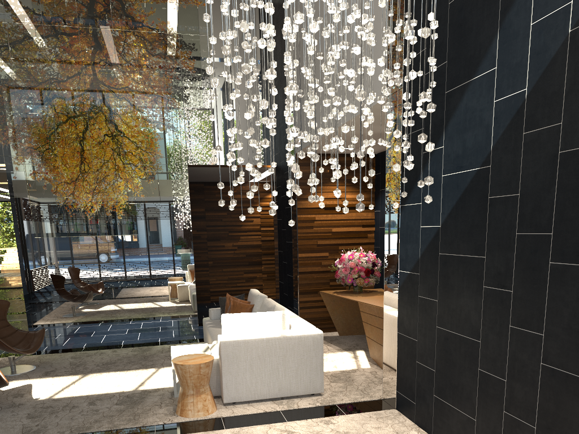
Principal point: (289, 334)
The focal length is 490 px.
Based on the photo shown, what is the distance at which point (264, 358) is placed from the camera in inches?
187

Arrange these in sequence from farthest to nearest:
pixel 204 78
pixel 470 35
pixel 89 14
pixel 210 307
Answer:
pixel 210 307, pixel 204 78, pixel 89 14, pixel 470 35

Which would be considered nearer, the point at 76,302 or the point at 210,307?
the point at 76,302

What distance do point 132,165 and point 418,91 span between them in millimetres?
4841

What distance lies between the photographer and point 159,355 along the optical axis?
268 inches

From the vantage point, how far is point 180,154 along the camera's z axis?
736cm

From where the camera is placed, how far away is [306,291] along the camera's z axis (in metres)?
7.77

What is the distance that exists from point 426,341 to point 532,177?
62.2 inches

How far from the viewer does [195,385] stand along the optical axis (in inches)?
177

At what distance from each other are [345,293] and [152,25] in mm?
4698

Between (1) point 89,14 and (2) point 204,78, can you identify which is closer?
(1) point 89,14

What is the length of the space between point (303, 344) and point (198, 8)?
18.0ft

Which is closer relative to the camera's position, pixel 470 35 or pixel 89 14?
pixel 470 35

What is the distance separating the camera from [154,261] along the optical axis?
8457mm

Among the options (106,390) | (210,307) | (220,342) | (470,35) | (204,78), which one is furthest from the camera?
(210,307)

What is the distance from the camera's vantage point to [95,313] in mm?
8394

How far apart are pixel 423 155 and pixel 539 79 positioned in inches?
48.3

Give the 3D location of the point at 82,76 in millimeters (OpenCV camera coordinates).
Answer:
(-2906, -3623, 6856)

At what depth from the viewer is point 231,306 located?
21.5 ft

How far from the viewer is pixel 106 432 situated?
167 inches

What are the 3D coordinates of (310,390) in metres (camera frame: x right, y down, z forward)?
(0.21, 0.57, 4.94)

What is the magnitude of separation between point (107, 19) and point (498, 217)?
6.52 m

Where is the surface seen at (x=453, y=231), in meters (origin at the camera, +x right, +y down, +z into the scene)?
(1.16, -0.72, 3.46)
